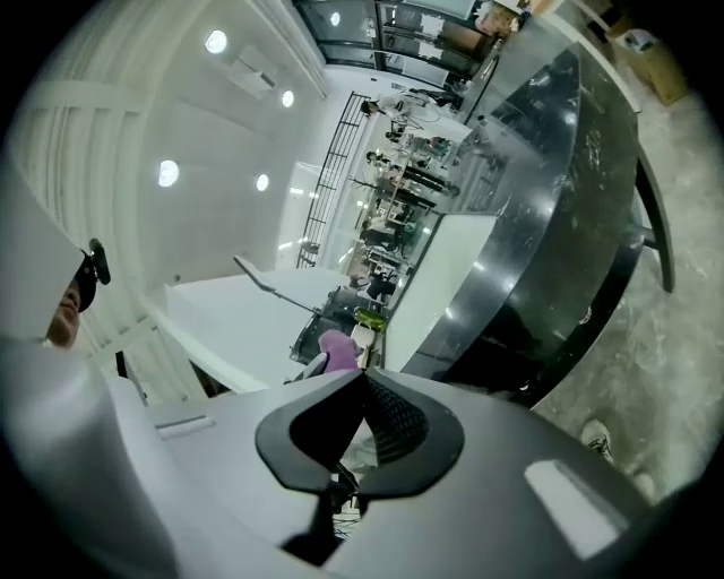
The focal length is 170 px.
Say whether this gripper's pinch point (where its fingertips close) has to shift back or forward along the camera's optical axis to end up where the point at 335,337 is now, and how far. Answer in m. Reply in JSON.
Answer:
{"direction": "forward", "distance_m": 0.198}

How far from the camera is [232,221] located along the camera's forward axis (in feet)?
14.226

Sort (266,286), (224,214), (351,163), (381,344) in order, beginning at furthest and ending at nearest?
(351,163)
(224,214)
(266,286)
(381,344)

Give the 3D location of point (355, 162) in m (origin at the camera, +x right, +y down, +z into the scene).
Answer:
(-0.308, -4.097, 4.873)

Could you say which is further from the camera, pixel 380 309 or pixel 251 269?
pixel 380 309

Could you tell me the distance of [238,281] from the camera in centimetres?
258.7

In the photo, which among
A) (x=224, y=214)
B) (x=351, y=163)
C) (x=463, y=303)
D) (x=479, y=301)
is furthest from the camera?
(x=351, y=163)

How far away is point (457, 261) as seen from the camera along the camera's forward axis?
0.280 meters

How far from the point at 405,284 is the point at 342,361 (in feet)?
1.232

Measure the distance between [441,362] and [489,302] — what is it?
9.5cm

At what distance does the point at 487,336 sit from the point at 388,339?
40.2 cm

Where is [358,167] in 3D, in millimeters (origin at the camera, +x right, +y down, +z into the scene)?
(-235, -3924, 4955)

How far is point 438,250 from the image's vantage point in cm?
40.5

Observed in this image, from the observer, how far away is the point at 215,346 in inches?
33.08

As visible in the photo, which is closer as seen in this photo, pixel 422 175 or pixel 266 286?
pixel 266 286

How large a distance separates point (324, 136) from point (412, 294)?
22.022 ft

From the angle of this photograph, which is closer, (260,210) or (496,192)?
(496,192)

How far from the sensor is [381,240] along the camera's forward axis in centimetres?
368.9

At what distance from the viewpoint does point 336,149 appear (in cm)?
478.8

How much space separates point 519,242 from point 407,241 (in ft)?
12.788

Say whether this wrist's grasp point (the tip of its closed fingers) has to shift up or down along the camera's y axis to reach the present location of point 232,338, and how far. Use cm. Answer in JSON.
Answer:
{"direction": "down", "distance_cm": 28.9}

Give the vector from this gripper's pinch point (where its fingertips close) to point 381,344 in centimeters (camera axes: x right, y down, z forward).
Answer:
(6.4, 14.2, 46.4)

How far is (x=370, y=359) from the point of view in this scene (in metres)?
0.618

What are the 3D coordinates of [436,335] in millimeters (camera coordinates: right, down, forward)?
(106, 72, 241)

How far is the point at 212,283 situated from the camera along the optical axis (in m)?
2.391

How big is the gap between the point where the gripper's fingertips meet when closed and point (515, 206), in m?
0.238

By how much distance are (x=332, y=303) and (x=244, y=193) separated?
500.0 centimetres
